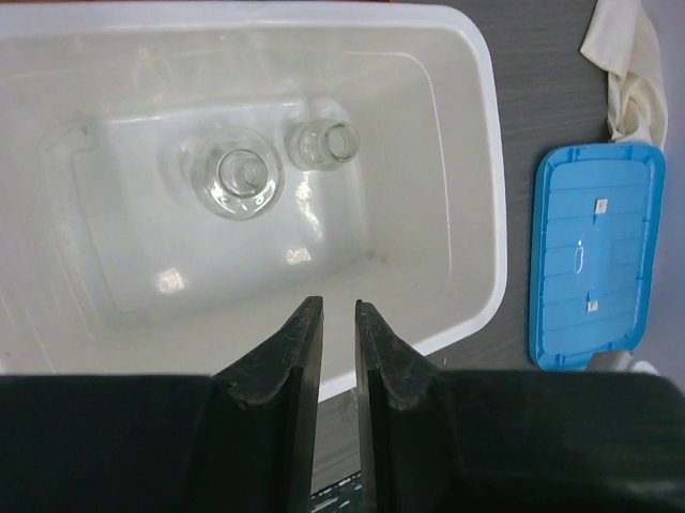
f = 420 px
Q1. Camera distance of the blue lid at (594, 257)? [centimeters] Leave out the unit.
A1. 63.3

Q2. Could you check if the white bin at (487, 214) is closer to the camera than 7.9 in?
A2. no

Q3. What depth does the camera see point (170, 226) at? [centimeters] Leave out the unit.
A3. 37.8

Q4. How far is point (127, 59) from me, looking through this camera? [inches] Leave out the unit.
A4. 9.4

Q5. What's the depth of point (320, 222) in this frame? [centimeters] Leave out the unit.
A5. 44.5

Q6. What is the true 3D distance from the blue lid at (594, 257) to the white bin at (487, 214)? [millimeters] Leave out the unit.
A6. 406

